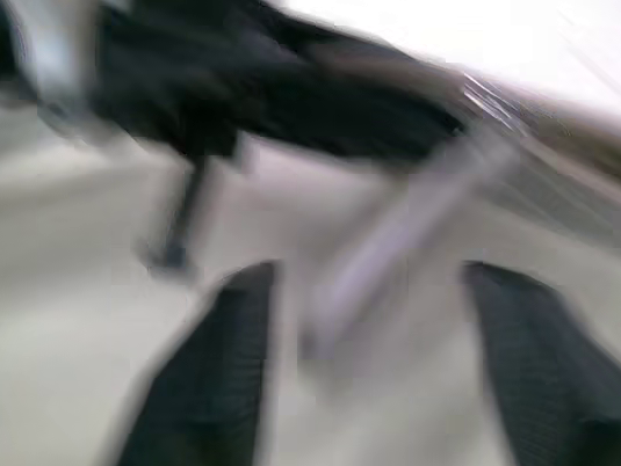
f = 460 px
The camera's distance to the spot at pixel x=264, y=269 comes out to 3.8 in.
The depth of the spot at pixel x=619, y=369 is 2.5 in.
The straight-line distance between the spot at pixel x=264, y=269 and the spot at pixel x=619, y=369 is 2.5 in.
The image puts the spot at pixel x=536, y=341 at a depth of 2.7 in.
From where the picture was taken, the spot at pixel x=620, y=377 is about 2.5 in away.
